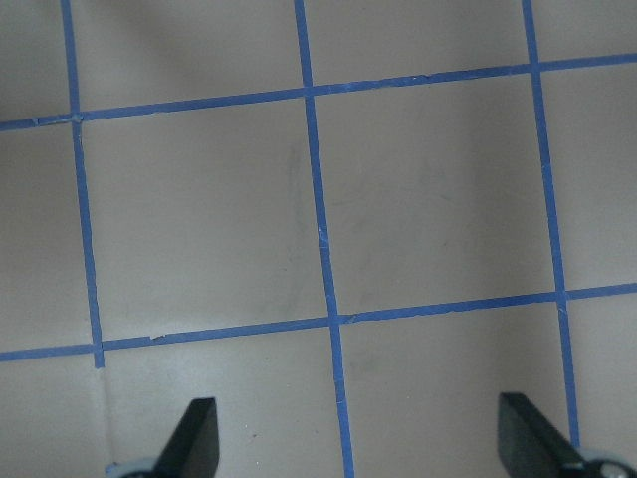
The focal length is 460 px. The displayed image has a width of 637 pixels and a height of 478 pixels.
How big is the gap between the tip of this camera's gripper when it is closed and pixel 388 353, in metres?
0.332

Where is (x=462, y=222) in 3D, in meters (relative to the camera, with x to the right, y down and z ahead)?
(0.147, -0.017, 0.481)

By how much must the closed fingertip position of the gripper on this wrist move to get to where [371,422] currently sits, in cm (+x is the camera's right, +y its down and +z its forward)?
(4.1, 13.3, 32.1)

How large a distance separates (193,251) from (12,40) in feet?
0.955

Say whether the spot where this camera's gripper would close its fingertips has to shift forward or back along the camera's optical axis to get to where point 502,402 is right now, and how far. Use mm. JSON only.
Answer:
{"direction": "back", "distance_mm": 18}

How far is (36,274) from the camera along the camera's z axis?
0.479 metres

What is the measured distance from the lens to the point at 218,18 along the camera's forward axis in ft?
1.576

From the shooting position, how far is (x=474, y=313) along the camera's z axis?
482 millimetres

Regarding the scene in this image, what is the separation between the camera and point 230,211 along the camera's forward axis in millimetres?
480

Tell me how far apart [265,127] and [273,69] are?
0.062 m

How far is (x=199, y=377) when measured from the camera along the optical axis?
48.0 centimetres

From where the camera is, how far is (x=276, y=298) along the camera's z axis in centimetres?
48.1

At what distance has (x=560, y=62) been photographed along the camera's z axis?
48.2 centimetres

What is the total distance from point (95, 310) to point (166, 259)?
3.58 inches

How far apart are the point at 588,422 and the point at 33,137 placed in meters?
0.651

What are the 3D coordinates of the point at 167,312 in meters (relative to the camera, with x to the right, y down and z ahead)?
(-0.158, 0.076, 0.480)

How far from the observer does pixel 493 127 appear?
1.580 feet

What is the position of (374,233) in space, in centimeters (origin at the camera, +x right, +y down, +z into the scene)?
(5.6, -0.6, 48.1)

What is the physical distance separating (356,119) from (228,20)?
16.9cm

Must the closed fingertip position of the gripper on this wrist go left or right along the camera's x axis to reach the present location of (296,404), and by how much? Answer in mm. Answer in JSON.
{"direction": "left", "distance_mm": 37}

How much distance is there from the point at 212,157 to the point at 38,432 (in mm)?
339

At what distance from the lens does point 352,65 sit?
18.94 inches
